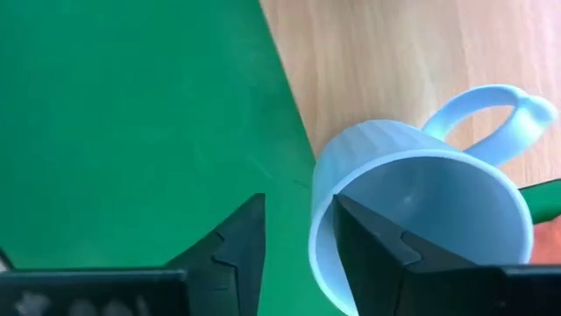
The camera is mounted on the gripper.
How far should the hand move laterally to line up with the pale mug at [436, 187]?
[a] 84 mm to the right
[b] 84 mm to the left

a

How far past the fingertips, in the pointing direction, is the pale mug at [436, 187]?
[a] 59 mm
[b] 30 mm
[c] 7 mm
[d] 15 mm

a

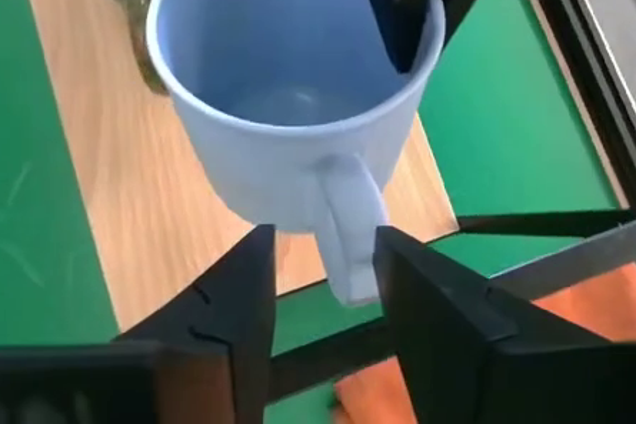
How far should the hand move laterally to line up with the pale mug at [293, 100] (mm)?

11 mm to the left

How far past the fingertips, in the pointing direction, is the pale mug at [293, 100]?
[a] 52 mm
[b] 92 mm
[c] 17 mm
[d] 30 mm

b

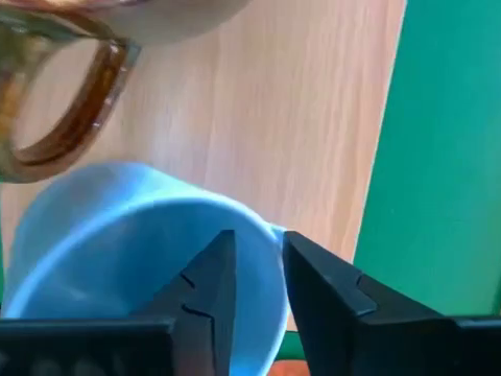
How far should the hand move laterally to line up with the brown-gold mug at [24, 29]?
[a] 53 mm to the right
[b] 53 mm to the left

b

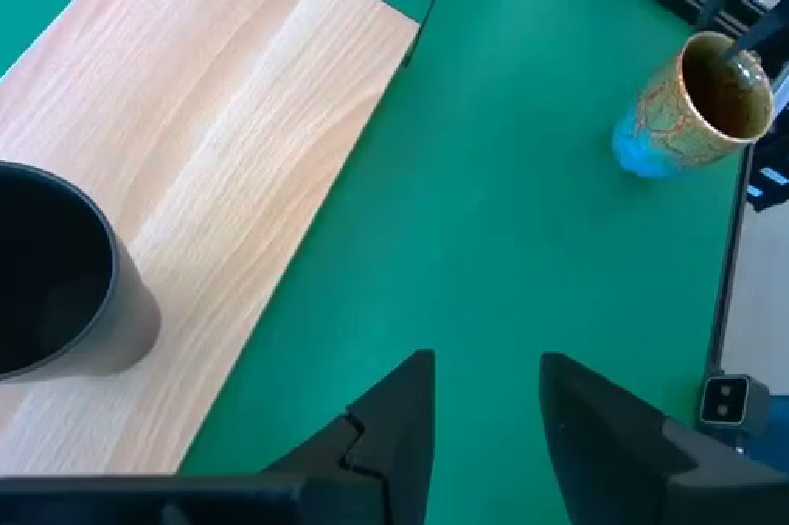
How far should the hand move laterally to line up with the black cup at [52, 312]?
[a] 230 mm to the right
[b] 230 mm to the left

b

